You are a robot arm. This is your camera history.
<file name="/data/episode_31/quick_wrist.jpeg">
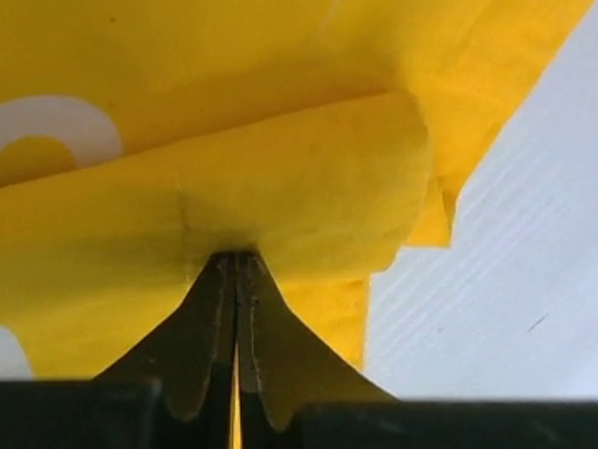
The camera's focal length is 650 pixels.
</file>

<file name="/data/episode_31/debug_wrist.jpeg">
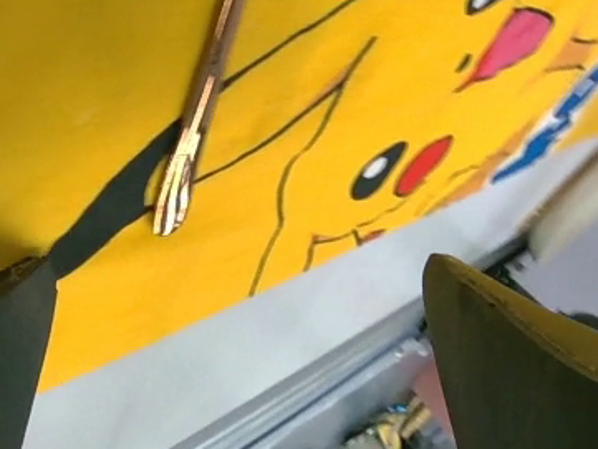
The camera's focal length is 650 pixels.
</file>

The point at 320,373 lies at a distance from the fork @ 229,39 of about 39.6 centimeters.
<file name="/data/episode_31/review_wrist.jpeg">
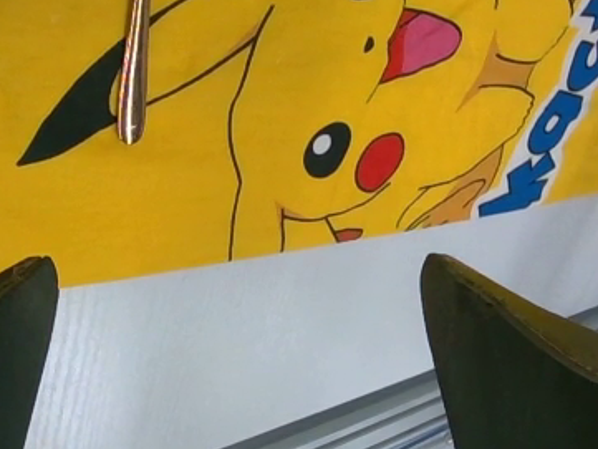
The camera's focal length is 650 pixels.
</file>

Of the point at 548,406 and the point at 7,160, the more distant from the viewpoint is the point at 7,160.
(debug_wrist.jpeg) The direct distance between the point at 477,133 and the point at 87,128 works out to 22.7 centimeters.
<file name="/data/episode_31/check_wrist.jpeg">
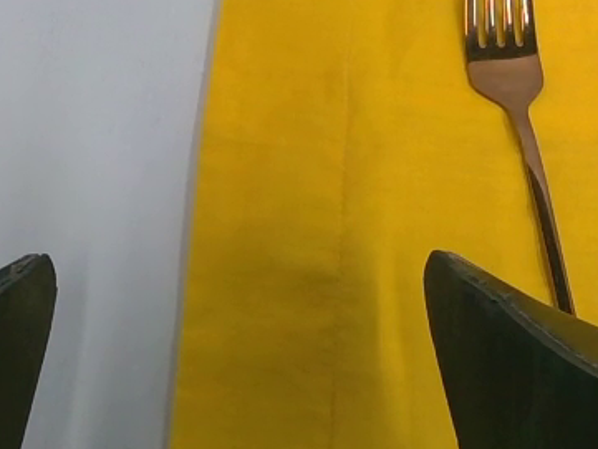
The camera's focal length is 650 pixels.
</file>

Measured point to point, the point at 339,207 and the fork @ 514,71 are 7.5 centimeters apart.
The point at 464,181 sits 19.9 centimeters from the camera.
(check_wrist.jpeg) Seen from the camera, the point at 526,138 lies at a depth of 20.5 centimeters.
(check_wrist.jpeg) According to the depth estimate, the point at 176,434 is 16.8 centimeters from the camera.
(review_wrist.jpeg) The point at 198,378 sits 35.6 centimeters from the camera.
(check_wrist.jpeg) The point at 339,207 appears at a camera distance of 19.4 centimeters.
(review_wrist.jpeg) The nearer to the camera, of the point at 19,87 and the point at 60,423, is the point at 19,87.
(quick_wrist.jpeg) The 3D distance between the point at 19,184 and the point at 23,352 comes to 4.2 centimeters.
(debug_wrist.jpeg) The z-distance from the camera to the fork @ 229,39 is 13.4 centimeters.
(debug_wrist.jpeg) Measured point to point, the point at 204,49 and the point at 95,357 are 11.8 centimeters apart.
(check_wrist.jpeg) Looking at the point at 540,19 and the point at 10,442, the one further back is the point at 540,19.
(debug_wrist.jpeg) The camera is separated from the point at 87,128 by 12.5 centimeters.
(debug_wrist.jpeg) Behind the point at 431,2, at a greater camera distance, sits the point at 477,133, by 12.7 centimeters.
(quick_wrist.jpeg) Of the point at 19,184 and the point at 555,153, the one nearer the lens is the point at 19,184.
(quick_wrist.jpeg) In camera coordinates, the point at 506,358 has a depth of 21.1 centimeters.
